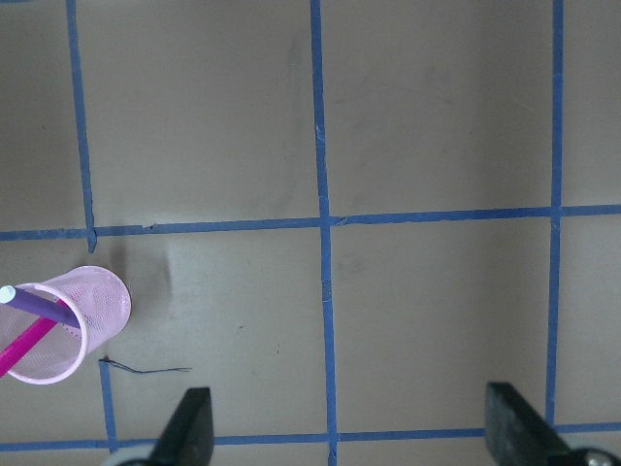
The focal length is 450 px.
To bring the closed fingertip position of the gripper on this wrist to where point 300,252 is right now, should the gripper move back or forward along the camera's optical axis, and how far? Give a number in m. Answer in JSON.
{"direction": "forward", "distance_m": 0.315}

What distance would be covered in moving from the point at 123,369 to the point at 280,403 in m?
0.177

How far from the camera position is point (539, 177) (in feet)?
1.514

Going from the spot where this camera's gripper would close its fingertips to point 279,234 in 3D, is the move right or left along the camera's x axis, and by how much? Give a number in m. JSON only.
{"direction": "left", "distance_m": 0.046}

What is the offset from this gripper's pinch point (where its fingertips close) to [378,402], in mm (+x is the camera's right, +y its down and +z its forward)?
(61, 128, 335)

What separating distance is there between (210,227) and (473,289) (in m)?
0.286

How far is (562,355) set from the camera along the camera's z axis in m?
0.485

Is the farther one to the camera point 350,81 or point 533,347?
point 533,347

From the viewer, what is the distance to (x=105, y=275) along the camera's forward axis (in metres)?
0.466

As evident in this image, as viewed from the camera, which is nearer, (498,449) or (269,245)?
(498,449)

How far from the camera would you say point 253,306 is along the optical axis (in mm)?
484

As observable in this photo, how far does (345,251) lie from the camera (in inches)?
18.68

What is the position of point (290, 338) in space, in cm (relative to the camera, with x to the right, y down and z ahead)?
(-2.4, 11.4, 48.7)

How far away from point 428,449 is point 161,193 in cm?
40.2

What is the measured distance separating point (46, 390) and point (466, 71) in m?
0.564

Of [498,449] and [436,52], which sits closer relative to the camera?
[498,449]

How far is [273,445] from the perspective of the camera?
503mm

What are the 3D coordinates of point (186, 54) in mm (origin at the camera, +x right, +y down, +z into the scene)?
(-126, -179, 452)

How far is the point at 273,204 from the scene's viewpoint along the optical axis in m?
0.470

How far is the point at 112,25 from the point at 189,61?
0.085 m

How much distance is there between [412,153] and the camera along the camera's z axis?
0.461 m

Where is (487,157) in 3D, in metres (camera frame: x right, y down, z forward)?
(0.178, -0.077, 0.460)

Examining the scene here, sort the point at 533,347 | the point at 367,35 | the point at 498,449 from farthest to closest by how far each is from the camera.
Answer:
1. the point at 533,347
2. the point at 367,35
3. the point at 498,449

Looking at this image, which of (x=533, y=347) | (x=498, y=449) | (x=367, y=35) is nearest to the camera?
(x=498, y=449)

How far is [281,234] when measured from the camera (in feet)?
1.553

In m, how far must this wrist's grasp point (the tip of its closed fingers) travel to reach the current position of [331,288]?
0.320

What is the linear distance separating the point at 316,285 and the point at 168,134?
0.219m
